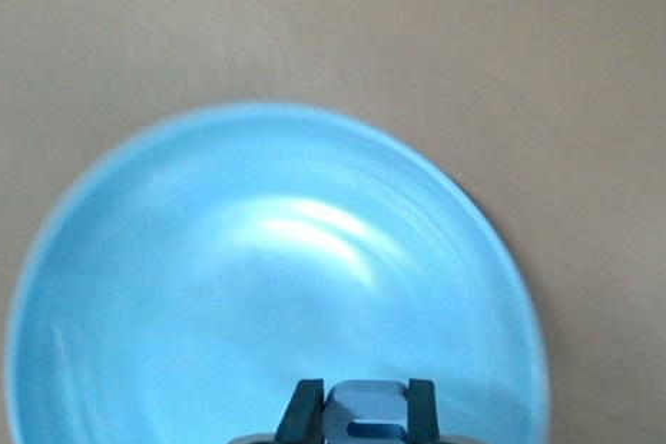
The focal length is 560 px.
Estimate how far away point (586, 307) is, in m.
0.208
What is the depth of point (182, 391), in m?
0.222
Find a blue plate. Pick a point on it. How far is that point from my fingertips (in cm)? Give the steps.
Where the fingertips would meet: at (363, 433), depth ≈ 16.4 cm
Blue plate: at (255, 247), depth ≈ 21.7 cm
Forward = object depth − fingertip depth = 21.7 − 16.4 = 5.3 cm
Right of the fingertips ≈ -4.5 cm
Down from the fingertips ≈ -5.3 cm
Total distance = √(forward² + right² + down²) = √(5.3² + (-4.5)² + (-5.3)²) = 8.7 cm
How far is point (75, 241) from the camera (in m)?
0.209
